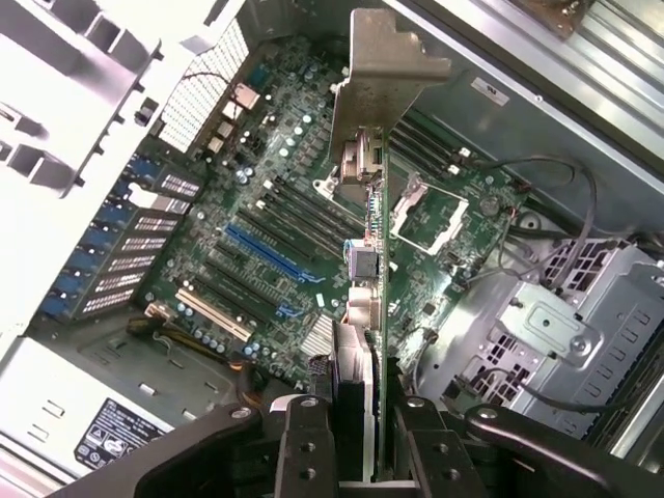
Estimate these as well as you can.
distance camera to the gpu at column 371, row 259 = 0.136 meters.
pixel column 70, row 337 distance from lens = 0.307 meters.
pixel column 327, row 286 camera depth = 0.426 meters.
depth of pixel column 434, row 447 = 0.086 meters.
spatial distance pixel column 280, row 132 to the gpu at column 371, row 259 = 0.318 meters.
depth excess of pixel column 517, row 294 over pixel column 426, row 72 = 0.252 meters.
3D dist pixel column 517, row 294 to pixel column 70, row 337 = 0.363 meters.
sensor-to-pixel column 280, row 132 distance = 0.420 meters.
